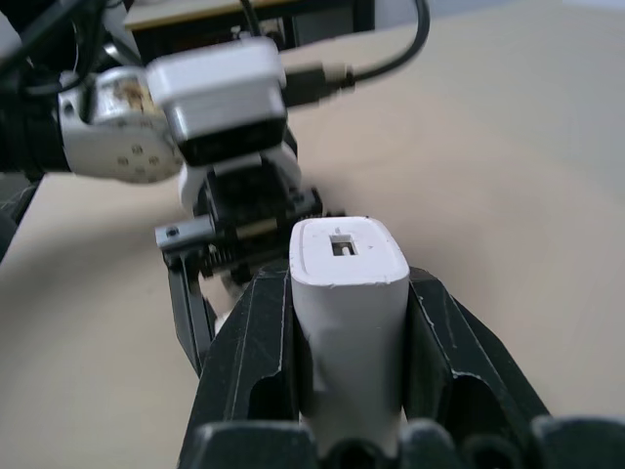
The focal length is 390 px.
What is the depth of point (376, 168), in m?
0.298
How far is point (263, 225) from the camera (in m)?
0.173
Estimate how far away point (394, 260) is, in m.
0.072
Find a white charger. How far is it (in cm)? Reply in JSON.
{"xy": [350, 271], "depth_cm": 6.9}
